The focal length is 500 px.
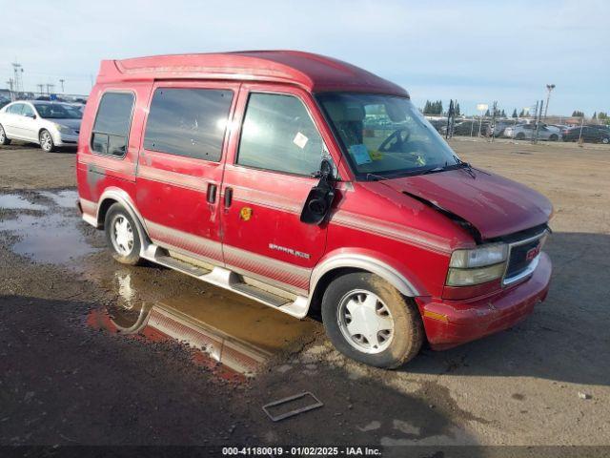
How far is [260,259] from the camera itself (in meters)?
4.18

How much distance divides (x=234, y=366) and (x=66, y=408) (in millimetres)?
1125

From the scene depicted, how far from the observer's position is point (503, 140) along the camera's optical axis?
106ft

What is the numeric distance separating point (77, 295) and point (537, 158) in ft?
59.8

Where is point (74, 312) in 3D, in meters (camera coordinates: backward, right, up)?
(-4.47, -2.06, -0.75)

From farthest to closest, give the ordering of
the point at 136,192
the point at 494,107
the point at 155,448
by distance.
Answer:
the point at 494,107 > the point at 136,192 > the point at 155,448

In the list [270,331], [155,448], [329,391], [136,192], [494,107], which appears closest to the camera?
[155,448]

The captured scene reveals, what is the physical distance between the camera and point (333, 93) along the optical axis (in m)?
3.98

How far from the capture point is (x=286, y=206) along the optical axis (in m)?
3.86

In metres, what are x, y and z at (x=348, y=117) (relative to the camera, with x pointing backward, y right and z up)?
(-3.96, 0.34, 0.88)

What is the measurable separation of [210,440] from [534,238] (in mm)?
2683

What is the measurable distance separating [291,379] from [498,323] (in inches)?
59.2

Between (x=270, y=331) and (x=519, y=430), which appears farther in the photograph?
(x=270, y=331)

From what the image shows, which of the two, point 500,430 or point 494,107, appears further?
point 494,107

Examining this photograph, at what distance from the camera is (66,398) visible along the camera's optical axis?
322 centimetres

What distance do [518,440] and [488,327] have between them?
0.73m

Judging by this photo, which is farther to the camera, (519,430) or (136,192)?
(136,192)

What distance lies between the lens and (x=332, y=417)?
3137mm

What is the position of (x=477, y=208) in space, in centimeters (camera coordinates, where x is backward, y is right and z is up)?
(-348, 120, 14)

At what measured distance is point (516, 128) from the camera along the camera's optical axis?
3381cm

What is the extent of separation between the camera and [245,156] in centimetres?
420

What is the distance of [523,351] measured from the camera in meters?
4.02

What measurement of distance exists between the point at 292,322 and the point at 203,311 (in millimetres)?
832
